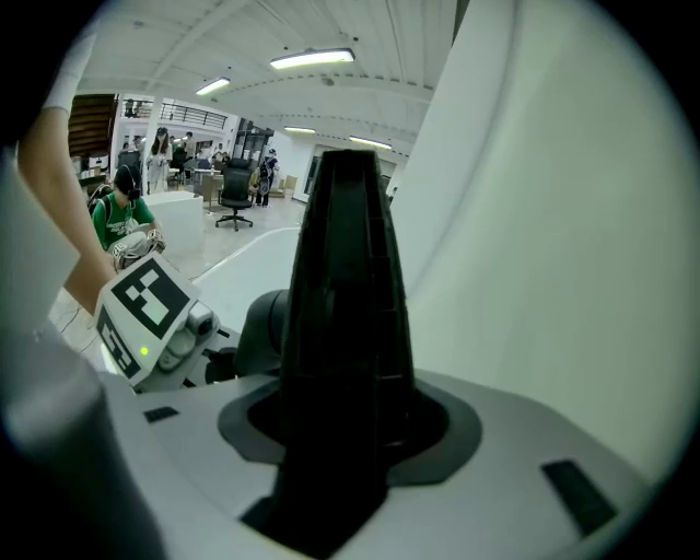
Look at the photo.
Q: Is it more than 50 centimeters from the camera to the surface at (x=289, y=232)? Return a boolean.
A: true
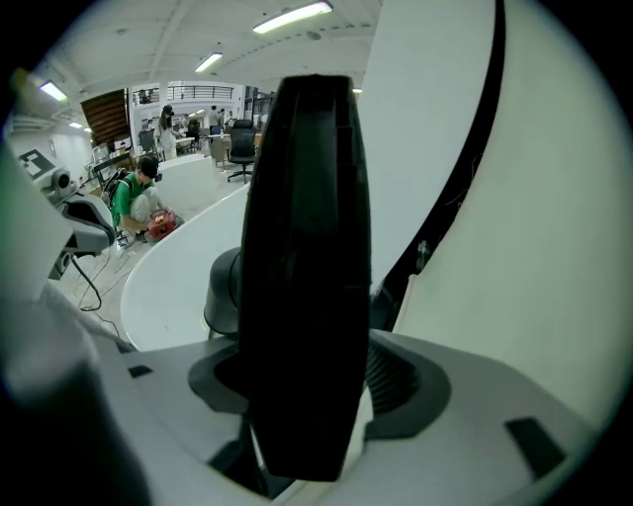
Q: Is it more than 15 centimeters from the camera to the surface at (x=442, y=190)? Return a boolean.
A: true
